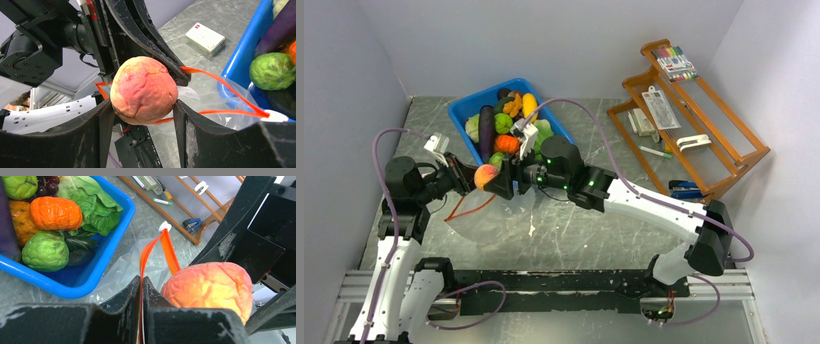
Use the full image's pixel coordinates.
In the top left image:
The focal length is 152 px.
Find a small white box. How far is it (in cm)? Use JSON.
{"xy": [206, 38], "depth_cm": 44.7}
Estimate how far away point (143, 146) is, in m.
0.445
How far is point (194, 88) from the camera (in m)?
0.443
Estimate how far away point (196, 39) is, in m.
0.463
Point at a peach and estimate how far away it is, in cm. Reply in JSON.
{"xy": [143, 84], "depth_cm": 11.9}
